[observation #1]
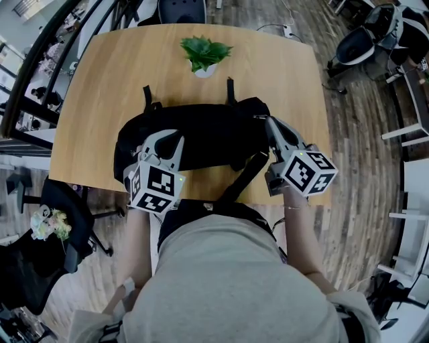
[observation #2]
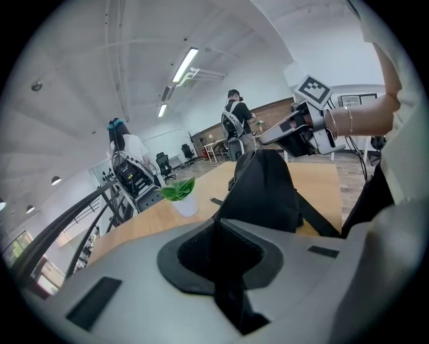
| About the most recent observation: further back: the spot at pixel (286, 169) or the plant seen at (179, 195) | plant seen at (179, 195) |
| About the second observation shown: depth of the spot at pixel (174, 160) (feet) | 18 |
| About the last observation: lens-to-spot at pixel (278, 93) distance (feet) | 6 |
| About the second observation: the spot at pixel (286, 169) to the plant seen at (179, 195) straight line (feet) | 1 |
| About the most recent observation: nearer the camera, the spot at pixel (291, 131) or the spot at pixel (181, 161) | spot at pixel (291, 131) |
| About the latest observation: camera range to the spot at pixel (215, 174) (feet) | 2 |
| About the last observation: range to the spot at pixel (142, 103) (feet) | 11 |
